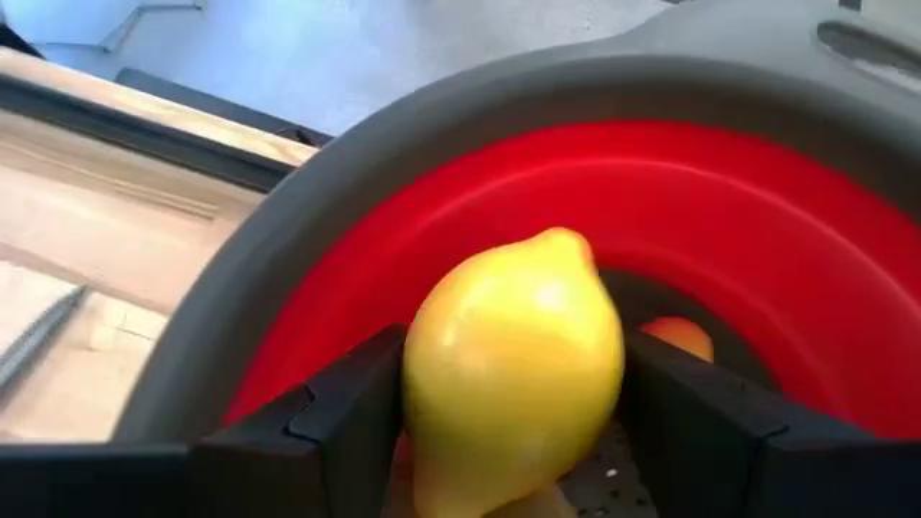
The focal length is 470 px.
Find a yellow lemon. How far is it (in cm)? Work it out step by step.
Location: (514, 366)
Edge pixels: (402, 372), (622, 372)
Span in pixels = 622 - 402 = 220 px
Real span ≈ 4.2 cm
Distance from the camera = focal length * real span / span in pixels = 470 * 4.2 / 220 = 9.0 cm
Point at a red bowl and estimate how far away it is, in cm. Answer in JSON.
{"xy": [806, 274], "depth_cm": 12.3}
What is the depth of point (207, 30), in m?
1.354
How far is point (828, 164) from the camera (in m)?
0.107
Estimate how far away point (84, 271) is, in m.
0.297
